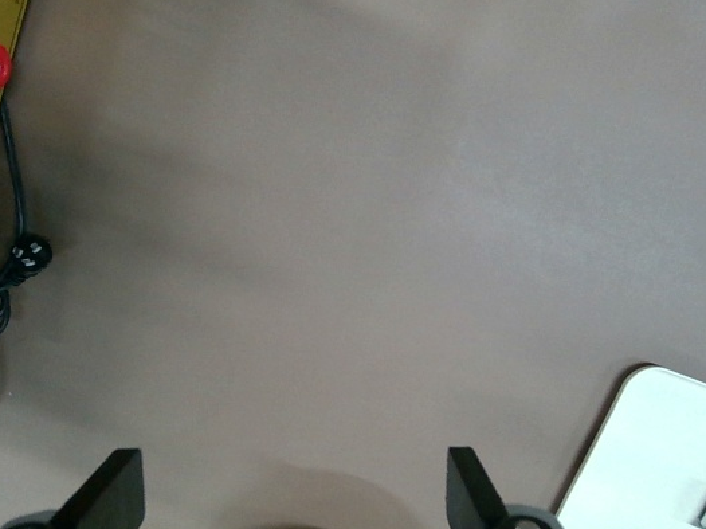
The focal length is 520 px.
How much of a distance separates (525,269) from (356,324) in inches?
6.96

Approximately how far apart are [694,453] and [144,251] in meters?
0.60

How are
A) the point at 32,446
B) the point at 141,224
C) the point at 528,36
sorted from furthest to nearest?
the point at 32,446 → the point at 141,224 → the point at 528,36

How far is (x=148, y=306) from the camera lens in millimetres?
532

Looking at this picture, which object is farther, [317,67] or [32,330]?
[32,330]

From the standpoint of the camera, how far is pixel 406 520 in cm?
55.9

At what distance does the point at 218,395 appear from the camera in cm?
54.5

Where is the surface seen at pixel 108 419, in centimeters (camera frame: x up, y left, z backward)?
(-16.6, 26.2, -55.3)

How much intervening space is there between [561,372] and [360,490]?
24.7cm

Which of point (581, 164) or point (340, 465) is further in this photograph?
point (340, 465)

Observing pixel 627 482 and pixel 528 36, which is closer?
pixel 528 36

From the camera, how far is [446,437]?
1.789 ft

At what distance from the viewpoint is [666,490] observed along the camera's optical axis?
54.1 cm

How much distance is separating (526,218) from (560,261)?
55 mm

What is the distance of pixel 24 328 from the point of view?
0.55 metres

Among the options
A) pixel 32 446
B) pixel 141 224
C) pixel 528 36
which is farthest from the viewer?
pixel 32 446

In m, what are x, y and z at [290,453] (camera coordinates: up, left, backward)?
(-0.201, 0.067, -0.552)

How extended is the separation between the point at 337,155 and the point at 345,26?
0.12 m

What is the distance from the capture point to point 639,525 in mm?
550

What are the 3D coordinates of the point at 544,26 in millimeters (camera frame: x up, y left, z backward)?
(219, -175, -476)

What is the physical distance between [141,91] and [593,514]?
632 millimetres

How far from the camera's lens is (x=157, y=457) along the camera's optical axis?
0.56 m

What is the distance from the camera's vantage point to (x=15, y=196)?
1.702ft
